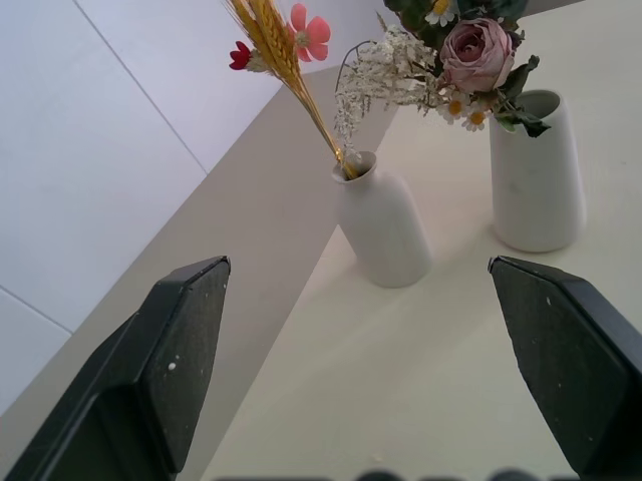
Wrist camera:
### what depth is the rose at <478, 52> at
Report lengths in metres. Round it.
0.22

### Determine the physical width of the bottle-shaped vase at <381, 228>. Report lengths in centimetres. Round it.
8

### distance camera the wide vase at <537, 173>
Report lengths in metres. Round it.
0.32

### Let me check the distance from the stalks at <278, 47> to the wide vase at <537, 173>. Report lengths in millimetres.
233

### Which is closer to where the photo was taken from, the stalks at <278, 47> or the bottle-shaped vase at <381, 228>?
stalks

